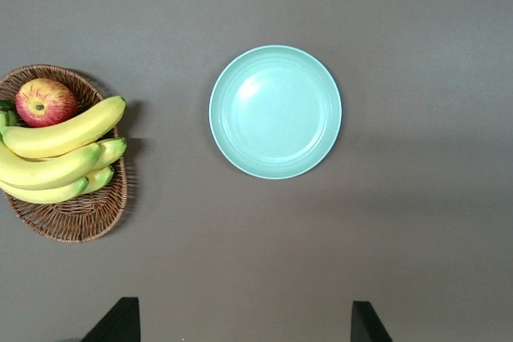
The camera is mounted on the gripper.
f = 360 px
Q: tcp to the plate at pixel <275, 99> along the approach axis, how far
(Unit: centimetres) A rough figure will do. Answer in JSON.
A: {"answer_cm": 41}
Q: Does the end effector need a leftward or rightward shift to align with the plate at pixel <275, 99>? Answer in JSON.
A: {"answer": "right"}
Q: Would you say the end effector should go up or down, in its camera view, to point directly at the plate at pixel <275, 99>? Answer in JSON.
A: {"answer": "up"}
